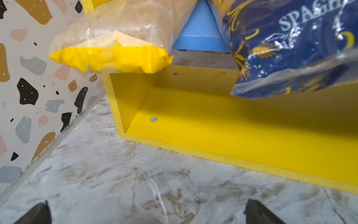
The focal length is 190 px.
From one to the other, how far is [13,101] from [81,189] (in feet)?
0.566

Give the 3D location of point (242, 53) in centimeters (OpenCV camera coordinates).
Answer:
(2.8, -2.5, 9.3)

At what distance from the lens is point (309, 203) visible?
0.706 ft

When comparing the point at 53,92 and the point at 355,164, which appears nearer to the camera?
the point at 355,164

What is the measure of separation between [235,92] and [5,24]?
0.319 metres

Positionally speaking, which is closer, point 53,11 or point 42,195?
point 42,195

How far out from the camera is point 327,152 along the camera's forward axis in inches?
9.74

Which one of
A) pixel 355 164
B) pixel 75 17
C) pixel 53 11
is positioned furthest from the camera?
pixel 75 17

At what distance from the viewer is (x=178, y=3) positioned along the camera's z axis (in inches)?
6.10

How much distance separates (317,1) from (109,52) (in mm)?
100

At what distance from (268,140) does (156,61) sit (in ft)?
0.666

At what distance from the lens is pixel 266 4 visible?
9.9 centimetres

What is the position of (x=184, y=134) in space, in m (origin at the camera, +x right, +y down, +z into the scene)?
(0.004, 0.028, 0.267)

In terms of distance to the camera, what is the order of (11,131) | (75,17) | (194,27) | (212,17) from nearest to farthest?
1. (194,27)
2. (212,17)
3. (11,131)
4. (75,17)

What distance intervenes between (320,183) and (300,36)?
0.197 m

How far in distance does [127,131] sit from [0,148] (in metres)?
0.190

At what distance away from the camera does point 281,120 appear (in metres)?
0.283

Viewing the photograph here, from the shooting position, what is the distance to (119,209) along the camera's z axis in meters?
0.202

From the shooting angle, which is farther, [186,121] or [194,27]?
[186,121]

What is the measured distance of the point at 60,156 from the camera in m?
0.250

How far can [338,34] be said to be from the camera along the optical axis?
0.267 ft

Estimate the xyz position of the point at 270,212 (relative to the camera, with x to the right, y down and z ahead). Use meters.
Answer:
(0.038, 0.039, 0.091)

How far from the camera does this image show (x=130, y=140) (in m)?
0.271
